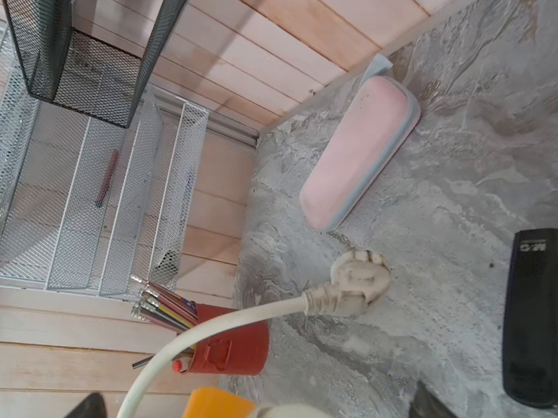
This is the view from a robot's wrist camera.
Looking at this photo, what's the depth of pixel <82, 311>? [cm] 56.8
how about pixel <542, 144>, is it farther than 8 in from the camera Yes
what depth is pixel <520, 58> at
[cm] 29.2
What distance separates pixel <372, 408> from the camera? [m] 0.326
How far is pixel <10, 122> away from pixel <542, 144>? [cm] 66.6
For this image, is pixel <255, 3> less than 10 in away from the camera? No
